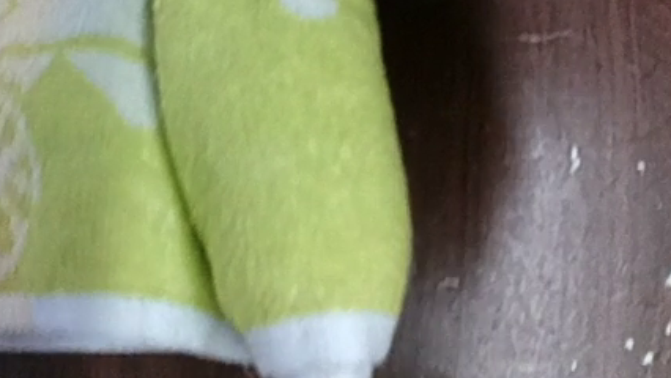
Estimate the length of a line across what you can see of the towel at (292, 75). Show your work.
Physical span: about 3.6 cm
Opposite edges: (161, 98), (380, 61)
Span in pixels = sqrt((380 - 161)^2 + (98 - 61)^2) = 222 px
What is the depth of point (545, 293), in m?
0.111
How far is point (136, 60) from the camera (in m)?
0.089
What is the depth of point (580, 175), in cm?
11.9
